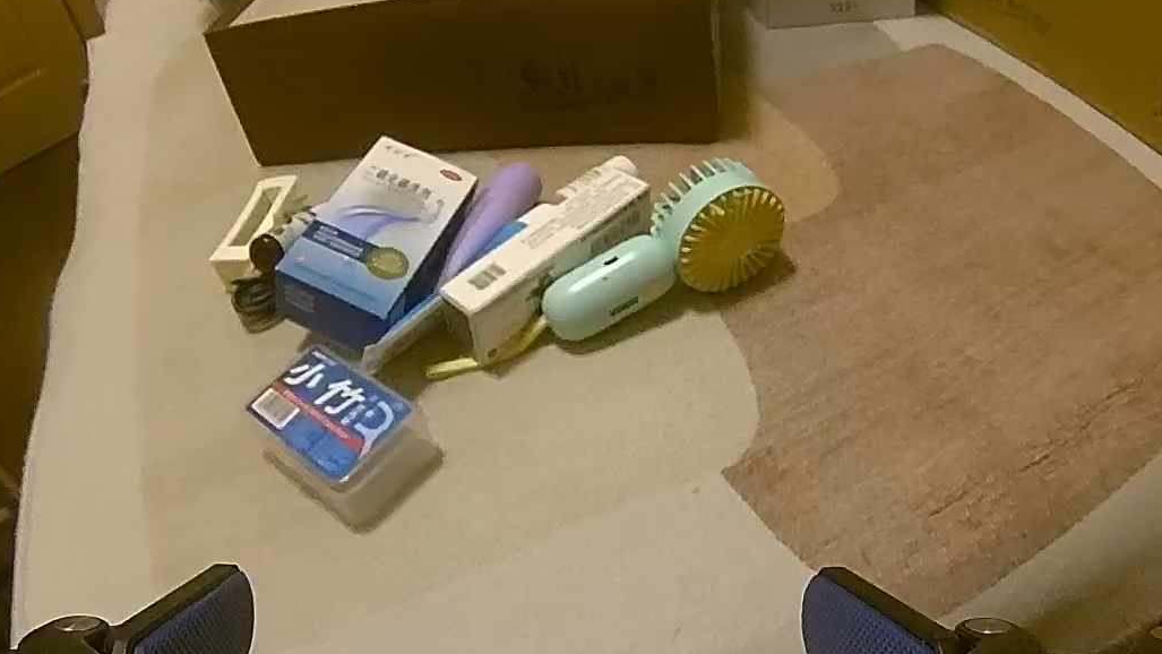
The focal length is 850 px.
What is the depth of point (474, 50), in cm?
50.3
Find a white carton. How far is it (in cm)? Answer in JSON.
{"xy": [601, 208], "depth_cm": 42.9}
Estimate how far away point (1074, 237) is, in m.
0.41
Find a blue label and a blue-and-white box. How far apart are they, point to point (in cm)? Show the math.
Blue label: at (332, 412), depth: about 37.7 cm
Blue-and-white box: at (362, 265), depth: about 42.5 cm
Offset across the image: about 7.3 cm
Depth offset = 42.5 - 37.7 = 4.8 cm
Distance = sqrt(offset across the image^2 + depth offset^2) = sqrt(7.3^2 + 4.8^2) = 8.7 cm
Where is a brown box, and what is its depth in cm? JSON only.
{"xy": [507, 19], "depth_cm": 48.2}
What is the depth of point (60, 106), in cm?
188.0
